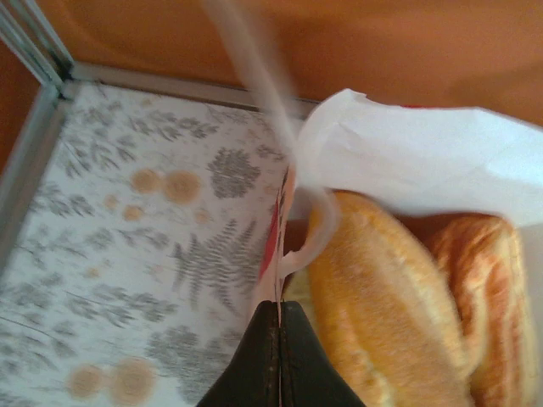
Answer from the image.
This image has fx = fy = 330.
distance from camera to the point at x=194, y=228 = 352 millimetres
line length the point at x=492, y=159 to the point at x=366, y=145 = 46 millimetres
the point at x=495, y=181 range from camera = 134 millimetres
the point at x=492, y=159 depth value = 121 millimetres
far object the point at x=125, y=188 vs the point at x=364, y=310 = the point at x=125, y=188
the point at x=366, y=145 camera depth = 134 millimetres
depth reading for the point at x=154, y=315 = 322 millimetres
